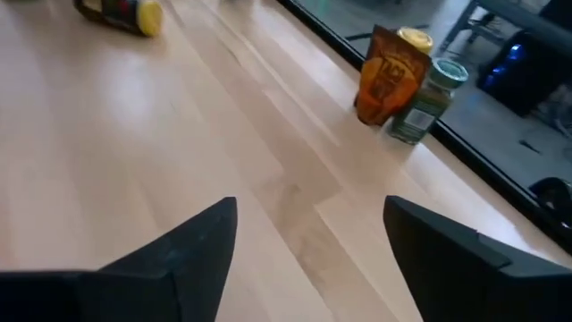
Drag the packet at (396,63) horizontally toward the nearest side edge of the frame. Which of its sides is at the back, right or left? left
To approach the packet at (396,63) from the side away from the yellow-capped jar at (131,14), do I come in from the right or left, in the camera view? right
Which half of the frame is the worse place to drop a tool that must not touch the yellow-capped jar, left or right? left
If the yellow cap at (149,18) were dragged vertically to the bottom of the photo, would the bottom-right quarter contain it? no
